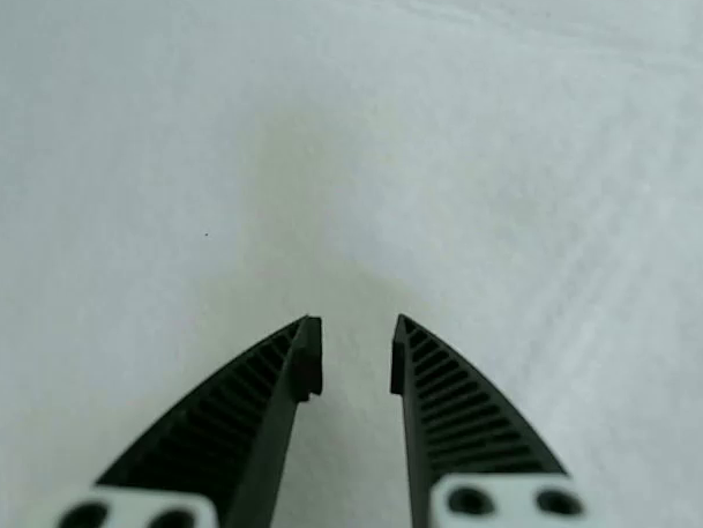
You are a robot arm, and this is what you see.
Estimate how far pixel column 31, row 161 lies from pixel column 675, row 415 in the physical scene. approximately 277mm
What's the depth to pixel column 31, row 161? approximately 249mm
Find the distance between pixel column 256, row 426 and the camera. approximately 95mm
Given pixel column 605, row 213 and pixel column 675, row 415, return the one closer to the camera. pixel column 675, row 415
Check: pixel column 98, row 371 nearer than 90mm to camera? Reply YES or NO. NO
